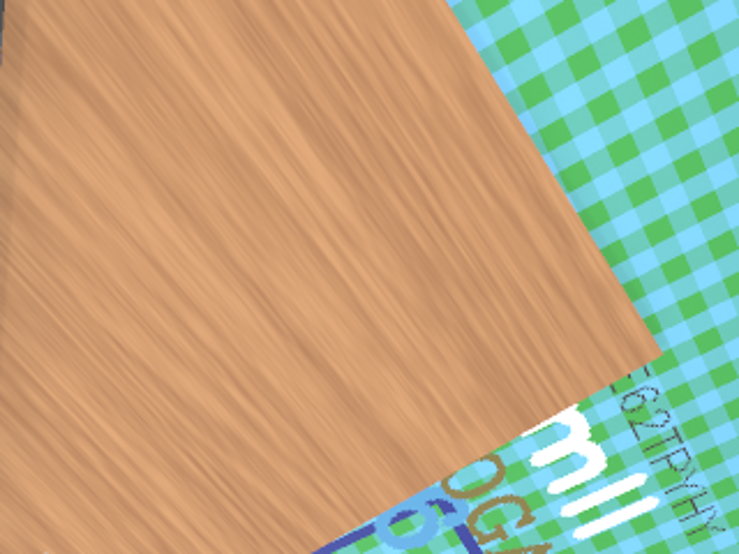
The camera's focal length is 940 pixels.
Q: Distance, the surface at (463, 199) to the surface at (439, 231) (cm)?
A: 0.9 cm
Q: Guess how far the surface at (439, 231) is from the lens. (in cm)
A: 21.7 cm
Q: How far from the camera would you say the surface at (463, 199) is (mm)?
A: 214 mm
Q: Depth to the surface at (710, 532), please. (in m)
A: 0.264 m
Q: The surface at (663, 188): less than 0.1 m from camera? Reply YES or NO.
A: NO
